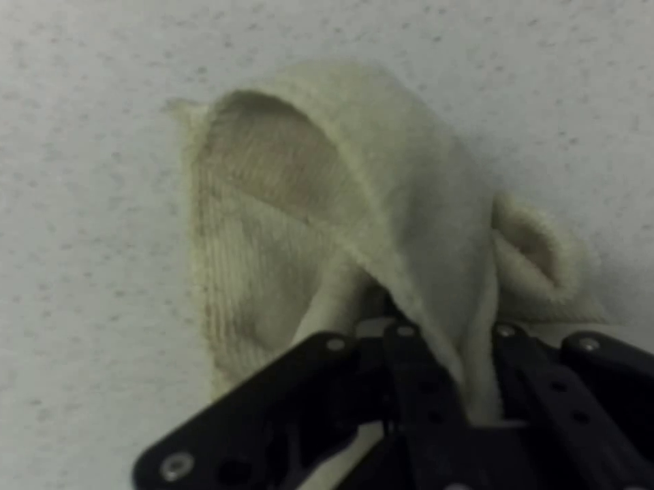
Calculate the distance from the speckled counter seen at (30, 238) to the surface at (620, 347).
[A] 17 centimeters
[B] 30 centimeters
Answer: A
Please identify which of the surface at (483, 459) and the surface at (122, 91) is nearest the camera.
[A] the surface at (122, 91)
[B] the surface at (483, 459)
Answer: B
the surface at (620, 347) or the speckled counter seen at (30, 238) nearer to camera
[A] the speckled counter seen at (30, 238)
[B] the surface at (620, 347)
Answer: B
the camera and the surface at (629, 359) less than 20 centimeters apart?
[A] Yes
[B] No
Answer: A
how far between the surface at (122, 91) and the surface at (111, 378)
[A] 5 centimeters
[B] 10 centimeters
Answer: B
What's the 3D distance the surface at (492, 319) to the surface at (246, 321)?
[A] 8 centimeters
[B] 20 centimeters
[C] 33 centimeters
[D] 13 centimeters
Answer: A
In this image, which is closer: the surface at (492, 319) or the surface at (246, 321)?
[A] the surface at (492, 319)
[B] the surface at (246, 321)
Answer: A
